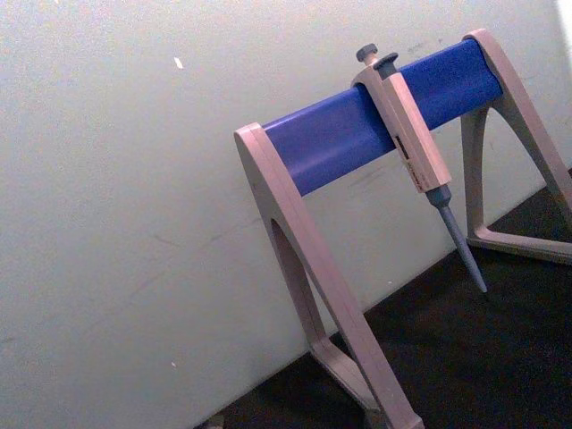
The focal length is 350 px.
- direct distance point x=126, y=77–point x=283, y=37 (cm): 16
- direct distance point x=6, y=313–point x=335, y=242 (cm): 34
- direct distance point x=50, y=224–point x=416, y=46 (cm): 44
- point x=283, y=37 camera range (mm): 365
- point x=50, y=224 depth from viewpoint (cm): 33
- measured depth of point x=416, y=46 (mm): 416
